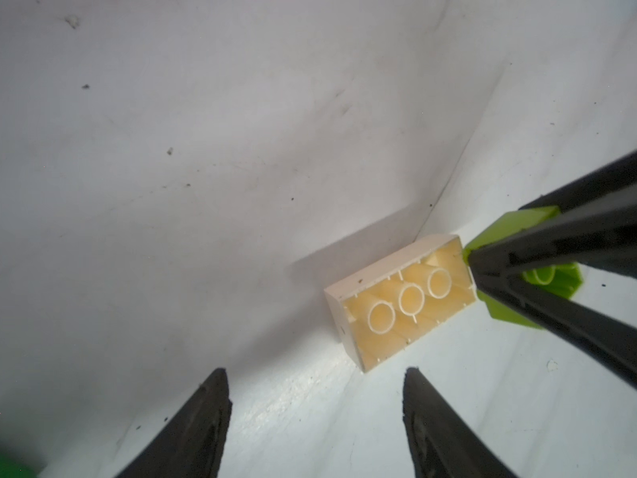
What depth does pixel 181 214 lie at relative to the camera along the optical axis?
4.17 inches

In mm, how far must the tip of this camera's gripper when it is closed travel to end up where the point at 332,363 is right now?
33

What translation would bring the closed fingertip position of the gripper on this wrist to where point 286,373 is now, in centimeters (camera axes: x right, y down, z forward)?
(-1.4, 0.8, 2.6)

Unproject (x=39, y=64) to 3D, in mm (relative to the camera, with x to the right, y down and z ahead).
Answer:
(-97, -57, 91)

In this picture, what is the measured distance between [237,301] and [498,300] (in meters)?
0.099

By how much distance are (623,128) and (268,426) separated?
0.284m

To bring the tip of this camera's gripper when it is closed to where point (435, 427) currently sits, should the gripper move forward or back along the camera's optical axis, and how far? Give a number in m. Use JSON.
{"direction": "back", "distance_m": 0.024}

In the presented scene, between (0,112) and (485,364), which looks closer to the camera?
(0,112)

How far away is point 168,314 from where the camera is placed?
107mm

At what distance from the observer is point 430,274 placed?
0.116 m

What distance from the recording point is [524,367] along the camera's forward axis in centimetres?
16.4

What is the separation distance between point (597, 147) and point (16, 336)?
0.313 metres

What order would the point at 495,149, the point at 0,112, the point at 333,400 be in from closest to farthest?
the point at 0,112 → the point at 333,400 → the point at 495,149

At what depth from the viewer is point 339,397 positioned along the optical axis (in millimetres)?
130

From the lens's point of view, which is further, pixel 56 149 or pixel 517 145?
pixel 517 145

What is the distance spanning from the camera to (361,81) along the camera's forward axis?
125 mm

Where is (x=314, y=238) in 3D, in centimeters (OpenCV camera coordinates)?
(-0.2, -0.1, 12.2)

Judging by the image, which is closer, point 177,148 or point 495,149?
point 177,148

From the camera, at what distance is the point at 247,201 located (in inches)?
4.44

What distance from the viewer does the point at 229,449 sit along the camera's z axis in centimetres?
11.6

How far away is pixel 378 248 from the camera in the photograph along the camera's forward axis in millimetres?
132

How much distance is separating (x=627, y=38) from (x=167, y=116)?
0.296 metres

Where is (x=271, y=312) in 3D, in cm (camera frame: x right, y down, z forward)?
(-2.1, 3.0, 11.9)

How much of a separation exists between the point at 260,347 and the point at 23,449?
86 mm

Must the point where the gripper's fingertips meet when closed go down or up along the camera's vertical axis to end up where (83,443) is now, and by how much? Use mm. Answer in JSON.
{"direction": "down", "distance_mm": 23}

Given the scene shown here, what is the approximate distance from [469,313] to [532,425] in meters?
0.086

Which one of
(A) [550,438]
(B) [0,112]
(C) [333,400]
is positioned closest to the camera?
(B) [0,112]
